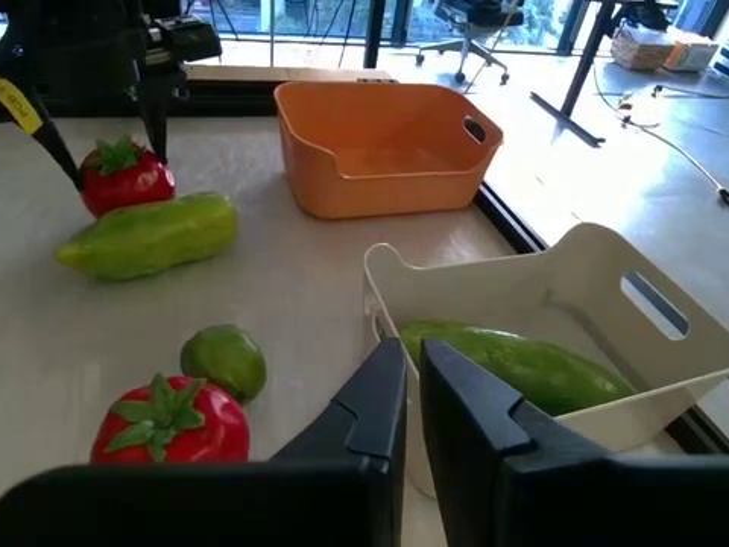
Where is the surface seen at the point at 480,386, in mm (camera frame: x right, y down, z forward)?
(19, 18, 79)

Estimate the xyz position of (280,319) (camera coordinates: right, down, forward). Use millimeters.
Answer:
(-60, 33, 354)

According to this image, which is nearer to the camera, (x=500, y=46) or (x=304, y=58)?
(x=304, y=58)

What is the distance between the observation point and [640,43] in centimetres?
421.0

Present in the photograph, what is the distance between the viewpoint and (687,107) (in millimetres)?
3775

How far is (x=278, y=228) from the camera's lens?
43.8 centimetres

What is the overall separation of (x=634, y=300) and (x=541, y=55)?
440.5cm

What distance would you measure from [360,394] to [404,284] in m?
0.25

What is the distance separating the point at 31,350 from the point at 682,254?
2.43 metres

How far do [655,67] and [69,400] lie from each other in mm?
5356

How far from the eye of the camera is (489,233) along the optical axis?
0.47 meters

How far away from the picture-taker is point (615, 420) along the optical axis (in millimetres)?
245

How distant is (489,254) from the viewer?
0.45 meters

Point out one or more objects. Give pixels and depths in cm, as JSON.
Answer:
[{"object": "cucumber", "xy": [517, 365], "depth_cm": 29.4}, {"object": "grey basket", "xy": [669, 350], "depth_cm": 30.8}]

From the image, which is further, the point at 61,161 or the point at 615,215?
the point at 615,215

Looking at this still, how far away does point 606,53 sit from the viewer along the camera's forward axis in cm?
447.6

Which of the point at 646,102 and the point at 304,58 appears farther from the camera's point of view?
the point at 646,102

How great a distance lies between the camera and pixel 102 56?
280 mm
